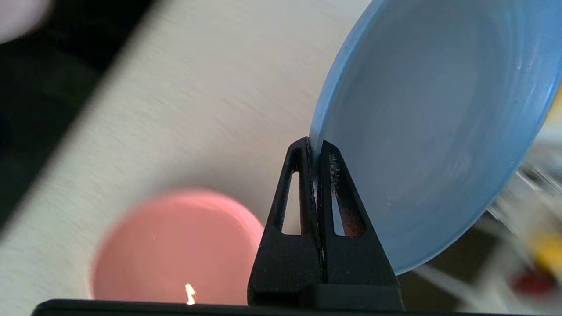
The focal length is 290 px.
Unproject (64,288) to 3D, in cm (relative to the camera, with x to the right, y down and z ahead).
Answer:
(-24.1, 14.1, 31.2)

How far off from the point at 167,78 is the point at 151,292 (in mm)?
242

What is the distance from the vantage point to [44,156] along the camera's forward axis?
0.28m

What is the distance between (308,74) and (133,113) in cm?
20.5

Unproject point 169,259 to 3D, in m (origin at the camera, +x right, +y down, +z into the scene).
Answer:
(-0.133, 0.115, 0.334)

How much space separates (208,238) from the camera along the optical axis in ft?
1.15

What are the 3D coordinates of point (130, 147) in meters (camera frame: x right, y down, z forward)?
(-0.162, -0.015, 0.304)

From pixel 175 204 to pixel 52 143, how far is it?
134 mm

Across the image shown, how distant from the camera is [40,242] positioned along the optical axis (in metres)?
0.29

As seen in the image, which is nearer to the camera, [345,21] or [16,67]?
[16,67]

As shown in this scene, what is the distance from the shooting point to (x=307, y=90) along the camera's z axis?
35.4cm

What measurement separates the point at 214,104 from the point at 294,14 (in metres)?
0.15

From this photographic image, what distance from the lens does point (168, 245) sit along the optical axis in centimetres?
33.3

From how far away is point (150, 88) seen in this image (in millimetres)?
304

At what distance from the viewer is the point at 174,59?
308mm

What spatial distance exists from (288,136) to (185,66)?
0.465 ft

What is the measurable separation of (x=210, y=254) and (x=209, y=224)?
0.131ft

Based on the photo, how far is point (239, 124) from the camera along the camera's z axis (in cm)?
33.6

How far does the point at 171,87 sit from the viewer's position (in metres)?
0.31

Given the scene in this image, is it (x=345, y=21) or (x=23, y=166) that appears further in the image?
(x=345, y=21)
